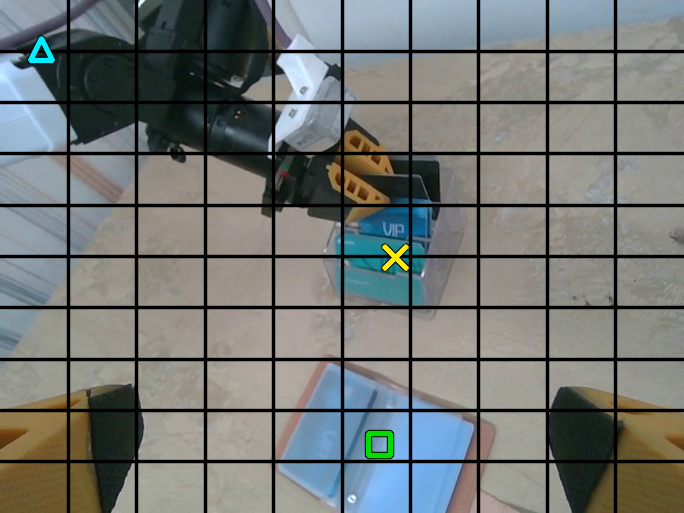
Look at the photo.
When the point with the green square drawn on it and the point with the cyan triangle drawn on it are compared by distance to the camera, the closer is the point with the cyan triangle drawn on it.
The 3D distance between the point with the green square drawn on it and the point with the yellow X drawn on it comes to 0.148 m.
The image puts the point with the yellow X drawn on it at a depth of 0.357 m.
